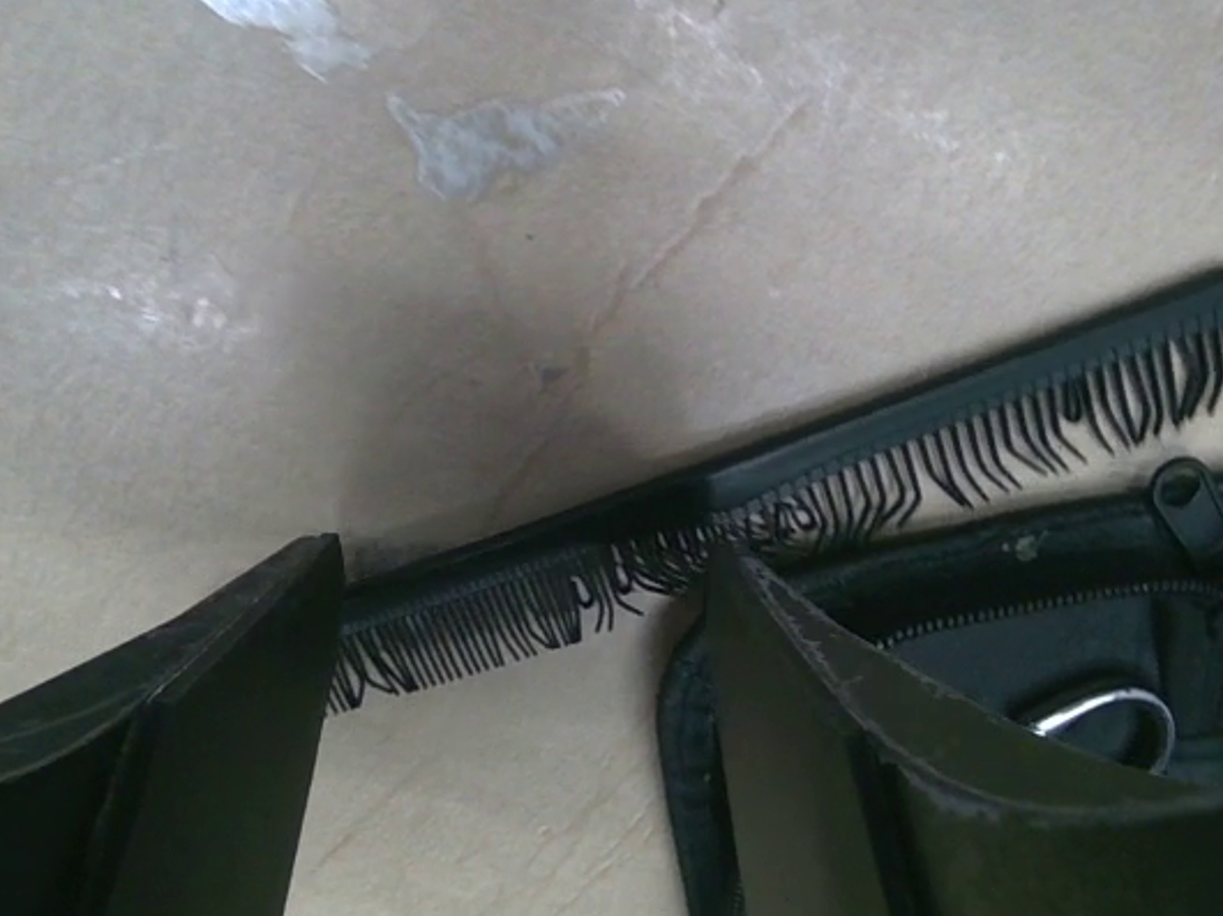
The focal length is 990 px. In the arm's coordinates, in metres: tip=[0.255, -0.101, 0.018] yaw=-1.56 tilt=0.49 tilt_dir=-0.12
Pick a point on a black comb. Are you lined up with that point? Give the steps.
Black comb: at (1078, 395)
Going straight down, the gripper lands at: (518, 531)
Offset right in the image ≈ 0.088 m
Offset up in the image ≈ 0.022 m
Image right, in the arm's axes = (cos(yaw), sin(yaw)) = (cos(-1.56), sin(-1.56)) = (0.011, -1.000)
Image up, in the arm's axes = (-sin(yaw), cos(yaw)) = (1.000, 0.011)
Move = offset right × image right + offset up × image up = 0.088 × (0.011, -1.000) + 0.022 × (1.000, 0.011) = (0.023, -0.088) m
Target = tip + move = (0.255, -0.101) + (0.023, -0.088) = (0.278, -0.189) m
Distance to move = √(0.023² + (-0.088)²) = 0.091 m
Lined up (within 0.02 m)? 0.091 ≥ 0.02, so no
